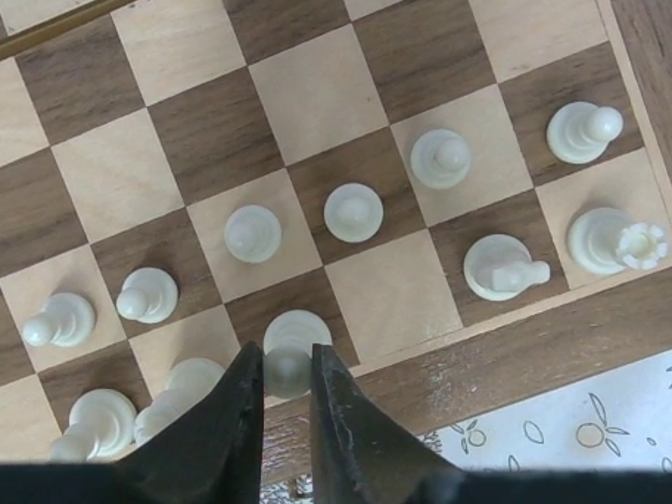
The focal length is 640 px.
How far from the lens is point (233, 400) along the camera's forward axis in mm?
102

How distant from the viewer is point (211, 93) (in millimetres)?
177

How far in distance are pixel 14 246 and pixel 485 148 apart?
5.41 inches

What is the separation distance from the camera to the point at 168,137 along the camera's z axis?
0.585 feet

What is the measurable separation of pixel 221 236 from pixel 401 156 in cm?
5.5

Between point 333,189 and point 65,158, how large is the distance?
77 millimetres

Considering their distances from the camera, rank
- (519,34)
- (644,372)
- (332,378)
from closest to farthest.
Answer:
(332,378), (519,34), (644,372)

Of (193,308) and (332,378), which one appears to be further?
(193,308)

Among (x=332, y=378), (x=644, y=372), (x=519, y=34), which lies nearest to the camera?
(x=332, y=378)

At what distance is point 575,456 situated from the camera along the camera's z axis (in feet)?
0.680

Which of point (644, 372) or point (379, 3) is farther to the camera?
point (644, 372)

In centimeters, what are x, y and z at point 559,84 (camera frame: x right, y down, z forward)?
(5.9, -4.4, 17.6)

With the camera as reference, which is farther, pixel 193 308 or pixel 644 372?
pixel 644 372

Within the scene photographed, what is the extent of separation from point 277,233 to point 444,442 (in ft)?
0.297

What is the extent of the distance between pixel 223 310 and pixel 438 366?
6.3 centimetres

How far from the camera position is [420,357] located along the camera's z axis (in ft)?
0.595

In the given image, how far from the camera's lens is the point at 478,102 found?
0.176 metres

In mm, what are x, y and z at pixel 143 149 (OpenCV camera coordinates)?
(-55, -29, 179)

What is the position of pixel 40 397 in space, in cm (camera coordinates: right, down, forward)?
(-8.9, 4.4, 18.4)

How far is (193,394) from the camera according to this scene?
174 mm

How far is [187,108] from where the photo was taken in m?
0.178

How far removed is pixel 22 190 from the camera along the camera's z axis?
180mm
